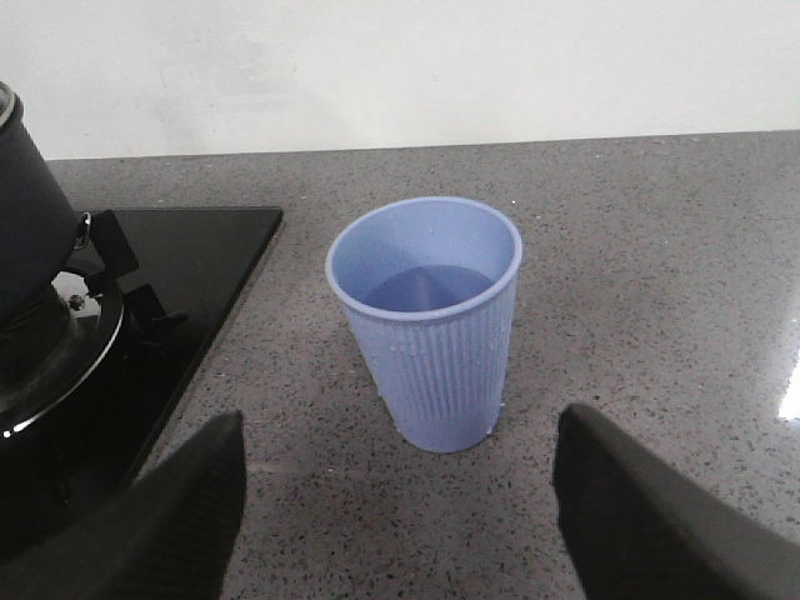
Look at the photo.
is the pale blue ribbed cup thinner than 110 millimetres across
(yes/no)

Yes

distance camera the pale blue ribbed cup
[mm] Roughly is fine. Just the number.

303

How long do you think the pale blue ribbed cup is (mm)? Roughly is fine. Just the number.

117

